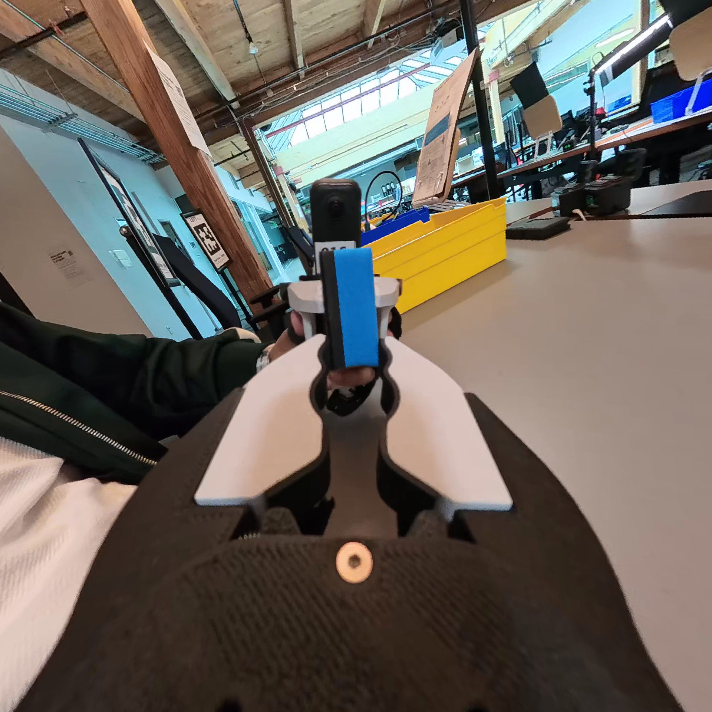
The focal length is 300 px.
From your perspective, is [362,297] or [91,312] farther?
[91,312]

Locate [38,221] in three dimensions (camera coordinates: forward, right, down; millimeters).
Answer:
(3029, -3224, -1359)

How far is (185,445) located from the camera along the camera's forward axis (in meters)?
0.075

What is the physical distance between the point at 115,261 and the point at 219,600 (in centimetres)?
461.9

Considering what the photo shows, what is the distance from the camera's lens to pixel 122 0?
136.1cm

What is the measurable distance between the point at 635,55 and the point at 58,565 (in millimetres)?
2604

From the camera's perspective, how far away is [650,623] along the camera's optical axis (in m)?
0.112

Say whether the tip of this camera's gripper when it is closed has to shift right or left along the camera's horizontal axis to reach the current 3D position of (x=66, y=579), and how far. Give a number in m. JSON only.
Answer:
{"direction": "left", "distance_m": 0.165}

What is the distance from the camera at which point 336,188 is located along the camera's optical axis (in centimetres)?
25.4

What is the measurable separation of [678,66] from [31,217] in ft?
16.431

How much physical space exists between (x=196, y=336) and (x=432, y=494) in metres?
0.928

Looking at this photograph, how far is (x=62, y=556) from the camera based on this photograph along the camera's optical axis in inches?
7.10

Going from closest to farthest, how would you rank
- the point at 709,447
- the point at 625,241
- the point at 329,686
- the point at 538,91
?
1. the point at 329,686
2. the point at 709,447
3. the point at 625,241
4. the point at 538,91

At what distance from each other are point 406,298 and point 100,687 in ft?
1.591

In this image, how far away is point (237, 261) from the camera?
1796 mm

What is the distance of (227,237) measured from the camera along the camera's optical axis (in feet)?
5.688

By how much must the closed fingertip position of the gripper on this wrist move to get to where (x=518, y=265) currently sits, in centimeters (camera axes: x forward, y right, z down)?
(35.0, 27.1, -14.3)

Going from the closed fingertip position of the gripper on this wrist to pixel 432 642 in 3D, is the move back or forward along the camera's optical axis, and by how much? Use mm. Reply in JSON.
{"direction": "back", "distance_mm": 103}

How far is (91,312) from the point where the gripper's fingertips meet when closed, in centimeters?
438.7

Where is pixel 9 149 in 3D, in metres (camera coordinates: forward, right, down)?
(2.819, -3.274, -1.951)

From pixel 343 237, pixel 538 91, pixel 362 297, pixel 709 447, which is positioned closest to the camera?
pixel 362 297

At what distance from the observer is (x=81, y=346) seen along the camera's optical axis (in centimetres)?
33.7

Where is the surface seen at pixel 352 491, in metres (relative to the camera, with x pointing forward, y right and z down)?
(0.218, -0.003, 0.099)

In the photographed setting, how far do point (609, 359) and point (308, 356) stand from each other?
9.91 inches

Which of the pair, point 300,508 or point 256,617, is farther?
point 300,508

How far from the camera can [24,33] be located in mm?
2560
